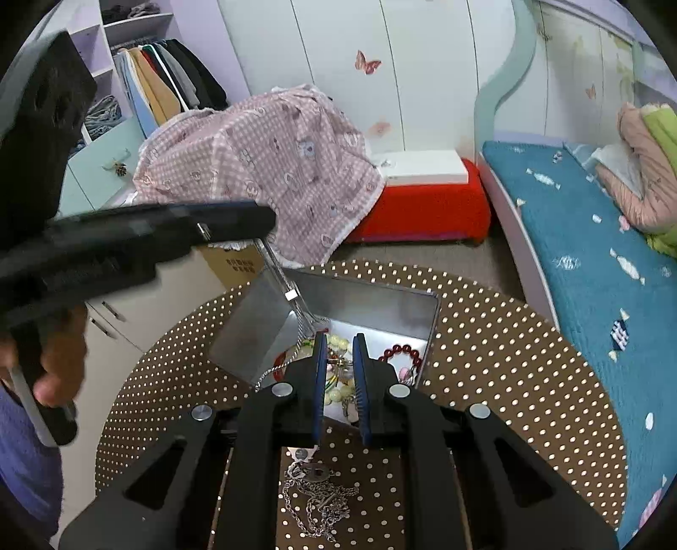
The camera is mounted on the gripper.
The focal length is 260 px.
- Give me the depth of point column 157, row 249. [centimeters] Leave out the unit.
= 6.9
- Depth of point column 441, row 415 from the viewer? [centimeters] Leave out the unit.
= 6.5
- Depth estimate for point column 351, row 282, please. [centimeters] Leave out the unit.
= 18.3
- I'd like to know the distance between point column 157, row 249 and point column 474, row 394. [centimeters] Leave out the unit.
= 21.2
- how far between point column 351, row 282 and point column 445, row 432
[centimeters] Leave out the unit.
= 13.1
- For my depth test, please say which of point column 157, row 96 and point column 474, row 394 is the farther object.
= point column 157, row 96
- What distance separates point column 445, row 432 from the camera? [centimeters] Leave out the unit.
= 6.0
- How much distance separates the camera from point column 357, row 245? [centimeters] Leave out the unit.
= 136.3
